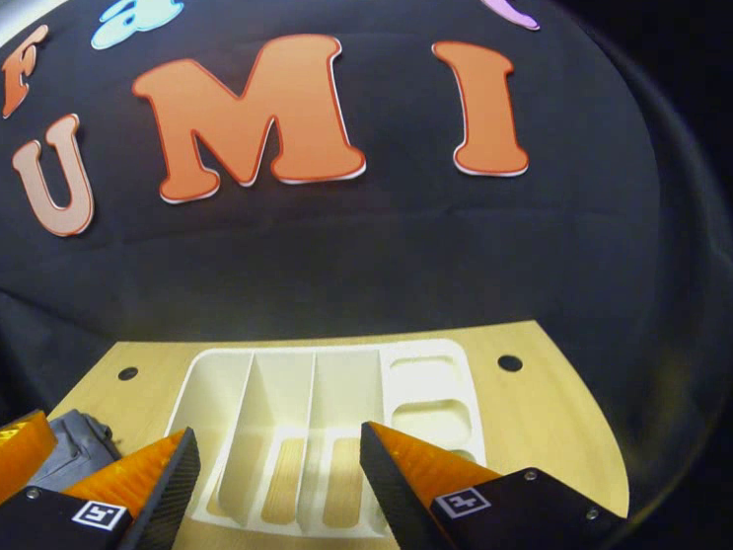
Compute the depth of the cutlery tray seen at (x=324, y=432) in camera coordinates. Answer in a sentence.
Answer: The camera is 41.2cm from the cutlery tray seen at (x=324, y=432).
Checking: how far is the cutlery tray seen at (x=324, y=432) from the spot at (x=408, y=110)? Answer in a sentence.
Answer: My estimate is 55.6cm.
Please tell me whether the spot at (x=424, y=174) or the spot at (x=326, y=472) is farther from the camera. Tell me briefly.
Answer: The spot at (x=424, y=174), I'd say.
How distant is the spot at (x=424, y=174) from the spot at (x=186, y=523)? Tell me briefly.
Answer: About 66.0cm apart.
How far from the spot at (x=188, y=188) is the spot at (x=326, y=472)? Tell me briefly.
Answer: Approximately 54.5cm.
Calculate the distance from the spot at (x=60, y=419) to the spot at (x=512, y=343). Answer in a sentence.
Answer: They're about 92.7cm apart.
